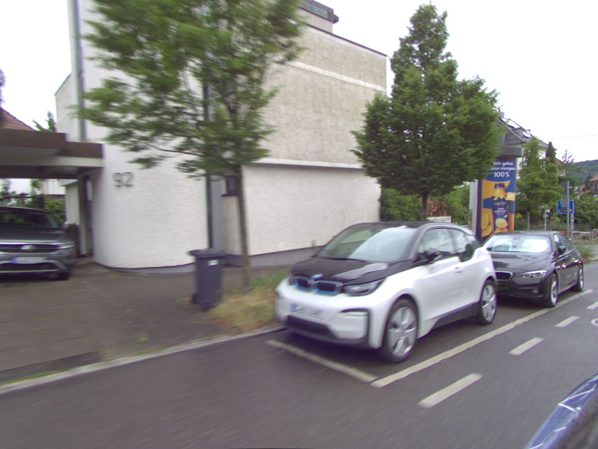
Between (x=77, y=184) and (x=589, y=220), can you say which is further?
(x=589, y=220)

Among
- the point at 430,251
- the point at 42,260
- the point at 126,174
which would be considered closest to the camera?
the point at 430,251

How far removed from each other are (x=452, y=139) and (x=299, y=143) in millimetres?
4382

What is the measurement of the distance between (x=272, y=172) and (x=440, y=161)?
4.57 meters

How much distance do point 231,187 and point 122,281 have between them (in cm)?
475

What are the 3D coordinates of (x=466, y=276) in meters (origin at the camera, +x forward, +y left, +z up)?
(5.41, -2.34, -0.70)

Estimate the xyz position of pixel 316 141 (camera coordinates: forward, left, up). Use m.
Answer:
(11.86, -0.54, 2.53)

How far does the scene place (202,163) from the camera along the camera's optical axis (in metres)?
4.82

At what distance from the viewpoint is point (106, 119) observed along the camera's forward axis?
16.9 feet

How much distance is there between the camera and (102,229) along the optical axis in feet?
30.0

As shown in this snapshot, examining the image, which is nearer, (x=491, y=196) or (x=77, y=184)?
(x=77, y=184)

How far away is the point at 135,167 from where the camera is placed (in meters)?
8.54

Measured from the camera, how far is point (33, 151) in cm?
781

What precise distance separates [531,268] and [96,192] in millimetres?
10140

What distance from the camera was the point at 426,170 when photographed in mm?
10224

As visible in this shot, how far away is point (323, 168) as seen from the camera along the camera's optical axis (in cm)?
1244

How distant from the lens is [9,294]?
595 cm

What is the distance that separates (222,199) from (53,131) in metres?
4.92

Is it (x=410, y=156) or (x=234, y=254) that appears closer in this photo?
(x=410, y=156)

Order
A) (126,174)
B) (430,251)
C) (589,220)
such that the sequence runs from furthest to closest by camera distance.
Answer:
(589,220), (126,174), (430,251)

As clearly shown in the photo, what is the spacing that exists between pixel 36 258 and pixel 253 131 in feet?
16.7

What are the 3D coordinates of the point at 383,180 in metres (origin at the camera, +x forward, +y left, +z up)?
(10.21, -2.28, 1.13)

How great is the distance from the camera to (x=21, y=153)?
7.64m
